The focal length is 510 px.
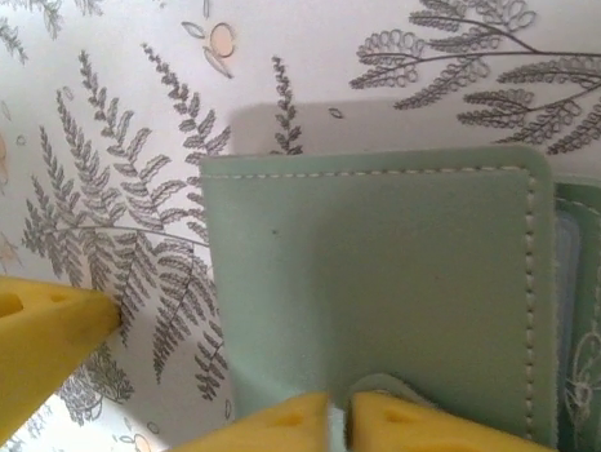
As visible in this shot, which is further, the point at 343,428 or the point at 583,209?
the point at 343,428

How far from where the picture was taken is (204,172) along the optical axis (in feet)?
0.353

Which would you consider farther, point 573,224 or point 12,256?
point 12,256

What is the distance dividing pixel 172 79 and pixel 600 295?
105 mm

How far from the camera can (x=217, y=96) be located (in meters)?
0.118

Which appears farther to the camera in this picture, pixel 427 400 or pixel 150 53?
pixel 150 53

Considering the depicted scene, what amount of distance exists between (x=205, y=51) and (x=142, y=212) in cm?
5.3

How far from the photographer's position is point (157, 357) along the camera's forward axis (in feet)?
0.534

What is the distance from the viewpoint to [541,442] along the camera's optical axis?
0.076 metres

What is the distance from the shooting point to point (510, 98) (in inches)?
3.08

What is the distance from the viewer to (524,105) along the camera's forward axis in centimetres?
7.7

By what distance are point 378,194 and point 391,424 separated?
0.036 m

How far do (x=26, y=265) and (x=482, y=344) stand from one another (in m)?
0.187

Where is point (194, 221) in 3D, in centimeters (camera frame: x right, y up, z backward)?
(-2.8, 0.1, -13.5)

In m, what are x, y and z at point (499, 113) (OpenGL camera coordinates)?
(0.033, 0.018, -0.080)

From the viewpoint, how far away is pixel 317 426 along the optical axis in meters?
0.077

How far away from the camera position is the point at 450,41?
8.2 centimetres

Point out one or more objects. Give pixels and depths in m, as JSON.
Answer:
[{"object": "card holder", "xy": [377, 274], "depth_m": 0.084}]
